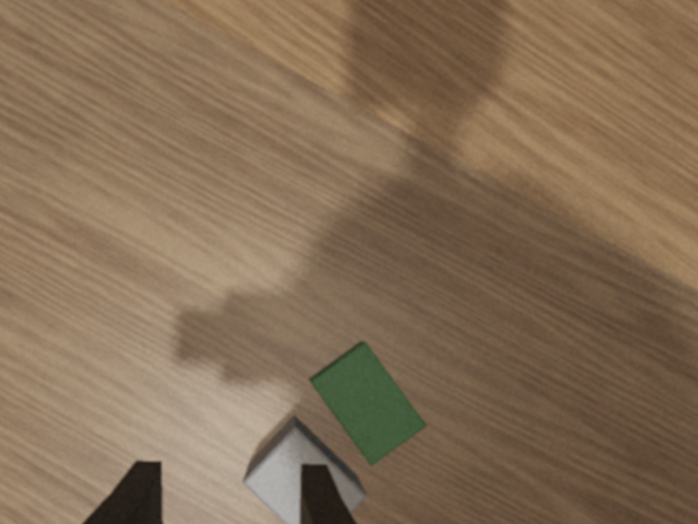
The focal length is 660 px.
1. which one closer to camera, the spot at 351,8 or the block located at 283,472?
The block located at 283,472
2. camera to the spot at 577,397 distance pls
Approx. 12.6 inches
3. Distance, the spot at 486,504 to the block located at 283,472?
Approx. 4.2 inches
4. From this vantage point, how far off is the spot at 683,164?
Approx. 13.3 inches
